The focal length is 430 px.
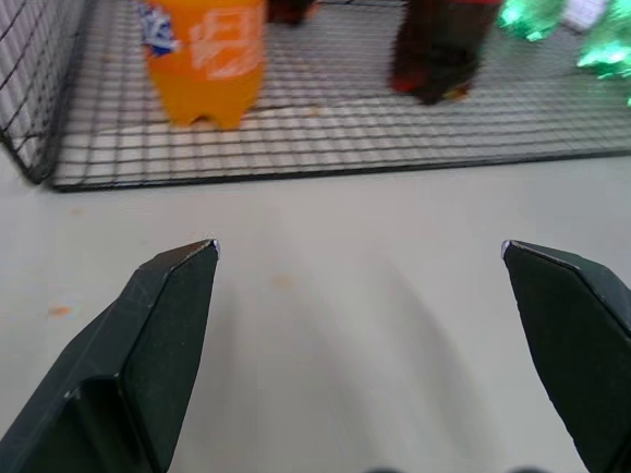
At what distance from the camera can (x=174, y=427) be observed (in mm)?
76

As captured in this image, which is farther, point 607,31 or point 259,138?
point 607,31

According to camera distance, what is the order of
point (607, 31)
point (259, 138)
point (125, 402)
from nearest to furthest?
point (125, 402) < point (259, 138) < point (607, 31)

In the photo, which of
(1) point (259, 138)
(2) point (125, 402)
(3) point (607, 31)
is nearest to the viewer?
(2) point (125, 402)

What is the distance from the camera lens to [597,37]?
0.350 m

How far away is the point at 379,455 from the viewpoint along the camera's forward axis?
5.09 inches

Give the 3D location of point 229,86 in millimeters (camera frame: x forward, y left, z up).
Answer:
(216, 43, 75)

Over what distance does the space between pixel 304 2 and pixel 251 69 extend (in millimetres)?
157

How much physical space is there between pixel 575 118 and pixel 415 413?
0.872 feet

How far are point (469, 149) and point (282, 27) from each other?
194 mm

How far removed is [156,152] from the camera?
0.721 feet

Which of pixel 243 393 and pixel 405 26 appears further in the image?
pixel 405 26

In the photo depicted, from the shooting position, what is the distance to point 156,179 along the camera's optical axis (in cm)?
20.6

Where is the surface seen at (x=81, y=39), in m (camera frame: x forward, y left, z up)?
(0.290, 0.158, 0.133)

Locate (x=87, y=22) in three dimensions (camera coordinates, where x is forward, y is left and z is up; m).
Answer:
(0.309, 0.164, 0.155)

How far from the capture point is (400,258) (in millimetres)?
187

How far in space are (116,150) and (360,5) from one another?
0.987ft

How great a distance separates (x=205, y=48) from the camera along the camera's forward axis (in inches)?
7.78

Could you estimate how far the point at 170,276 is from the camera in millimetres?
78

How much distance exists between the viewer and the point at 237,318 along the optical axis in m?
0.158

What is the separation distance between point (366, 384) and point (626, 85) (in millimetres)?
371

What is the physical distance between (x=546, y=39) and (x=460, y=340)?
15.23 inches

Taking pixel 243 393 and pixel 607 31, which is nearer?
pixel 243 393
